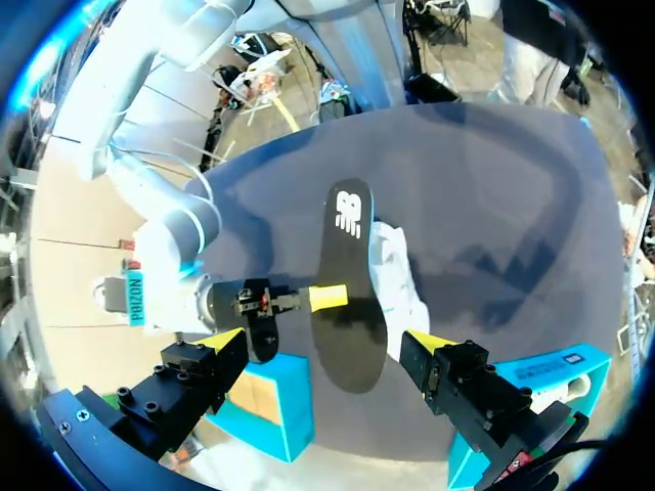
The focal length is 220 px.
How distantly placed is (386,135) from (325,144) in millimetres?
164

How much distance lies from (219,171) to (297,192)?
1.314 feet

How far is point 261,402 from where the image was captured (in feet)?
1.836

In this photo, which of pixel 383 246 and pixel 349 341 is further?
pixel 383 246

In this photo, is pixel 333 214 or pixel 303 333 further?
pixel 303 333

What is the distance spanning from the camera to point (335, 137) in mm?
526

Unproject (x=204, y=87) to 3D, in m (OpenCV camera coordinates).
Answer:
(-1.458, -1.959, 1.726)

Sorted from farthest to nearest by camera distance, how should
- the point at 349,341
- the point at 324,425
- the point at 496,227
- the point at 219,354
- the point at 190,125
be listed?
the point at 190,125
the point at 324,425
the point at 496,227
the point at 349,341
the point at 219,354

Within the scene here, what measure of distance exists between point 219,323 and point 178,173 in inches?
86.41

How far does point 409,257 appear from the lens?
1.408ft

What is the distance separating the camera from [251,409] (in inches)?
22.74

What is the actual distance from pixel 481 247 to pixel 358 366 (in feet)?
1.141

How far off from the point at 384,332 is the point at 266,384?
20.69 inches

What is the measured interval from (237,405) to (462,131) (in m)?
1.108

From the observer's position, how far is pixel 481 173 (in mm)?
368

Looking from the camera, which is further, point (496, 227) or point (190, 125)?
point (190, 125)

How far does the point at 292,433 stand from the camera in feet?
1.263

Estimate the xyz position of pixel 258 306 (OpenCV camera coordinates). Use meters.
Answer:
(-0.078, 0.064, 0.237)

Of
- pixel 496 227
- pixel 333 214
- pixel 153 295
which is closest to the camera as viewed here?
pixel 333 214

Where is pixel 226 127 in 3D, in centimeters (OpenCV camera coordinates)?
(-114.3, -142.5, 201.5)

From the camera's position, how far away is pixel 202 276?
288 millimetres

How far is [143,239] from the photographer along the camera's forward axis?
25.7 centimetres

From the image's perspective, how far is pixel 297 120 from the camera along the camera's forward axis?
1.559m
